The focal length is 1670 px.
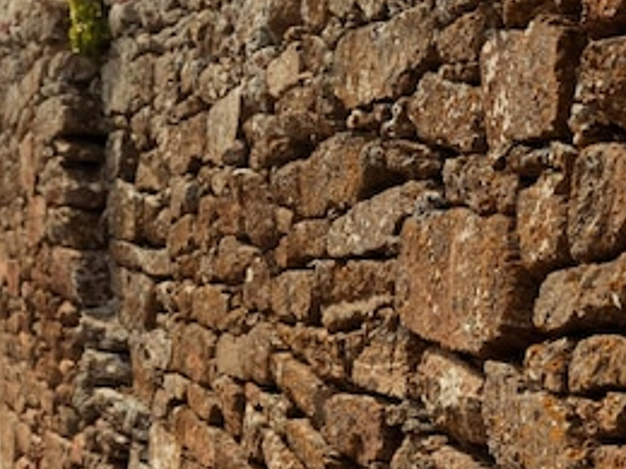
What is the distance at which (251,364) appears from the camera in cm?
395

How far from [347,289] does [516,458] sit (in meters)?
0.85

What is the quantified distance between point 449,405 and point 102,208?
2.97 m

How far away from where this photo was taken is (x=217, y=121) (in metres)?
4.19

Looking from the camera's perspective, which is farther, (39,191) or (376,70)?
(39,191)

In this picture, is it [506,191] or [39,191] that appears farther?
[39,191]

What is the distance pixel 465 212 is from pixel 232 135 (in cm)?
139

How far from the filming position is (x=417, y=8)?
2.93 meters

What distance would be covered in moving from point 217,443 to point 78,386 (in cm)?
146

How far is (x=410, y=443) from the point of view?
2.98 m

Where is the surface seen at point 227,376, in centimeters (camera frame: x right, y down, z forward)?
(-21, 35, 417)

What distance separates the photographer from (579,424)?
91.9 inches

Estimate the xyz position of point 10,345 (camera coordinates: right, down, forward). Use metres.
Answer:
(-1.32, 0.48, 7.29)

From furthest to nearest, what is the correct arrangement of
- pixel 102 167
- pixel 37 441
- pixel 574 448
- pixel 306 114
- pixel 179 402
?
pixel 37 441 → pixel 102 167 → pixel 179 402 → pixel 306 114 → pixel 574 448

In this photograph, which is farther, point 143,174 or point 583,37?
point 143,174

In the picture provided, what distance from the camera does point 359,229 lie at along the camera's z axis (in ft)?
10.5

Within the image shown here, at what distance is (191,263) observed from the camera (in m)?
4.52

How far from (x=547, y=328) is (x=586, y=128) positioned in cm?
31

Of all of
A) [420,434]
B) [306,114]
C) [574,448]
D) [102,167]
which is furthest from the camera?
[102,167]

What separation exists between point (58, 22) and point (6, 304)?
6.67 feet

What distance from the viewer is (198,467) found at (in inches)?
175

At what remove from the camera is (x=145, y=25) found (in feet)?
16.3

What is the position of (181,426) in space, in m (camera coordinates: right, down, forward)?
(-0.37, 0.54, 4.66)
